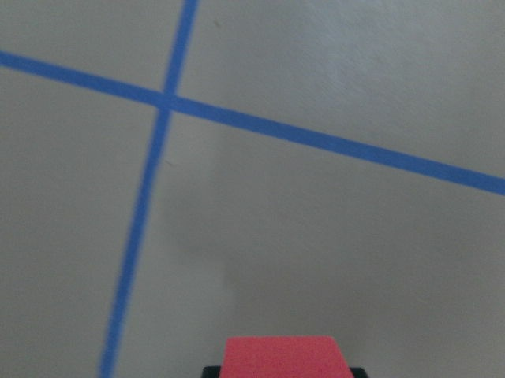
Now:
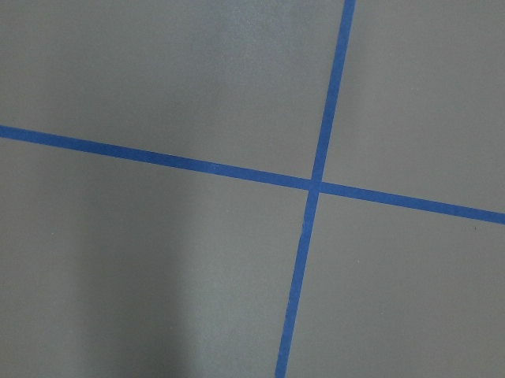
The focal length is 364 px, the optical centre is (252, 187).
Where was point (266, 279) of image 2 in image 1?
out of view
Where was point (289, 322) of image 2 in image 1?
out of view
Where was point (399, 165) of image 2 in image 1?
out of view
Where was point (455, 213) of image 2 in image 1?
out of view
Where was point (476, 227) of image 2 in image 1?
out of view
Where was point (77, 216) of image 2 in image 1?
out of view
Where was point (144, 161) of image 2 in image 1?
out of view
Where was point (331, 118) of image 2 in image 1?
out of view
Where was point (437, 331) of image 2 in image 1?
out of view
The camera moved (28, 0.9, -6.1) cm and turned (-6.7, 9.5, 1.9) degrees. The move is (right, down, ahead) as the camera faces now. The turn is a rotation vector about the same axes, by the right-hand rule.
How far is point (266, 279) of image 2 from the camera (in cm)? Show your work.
In image 1: out of view, so can't triangulate
Depth by eye ≈ 33.7 cm
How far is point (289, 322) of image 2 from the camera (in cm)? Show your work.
In image 1: out of view, so can't triangulate
Depth by eye ≈ 34.1 cm
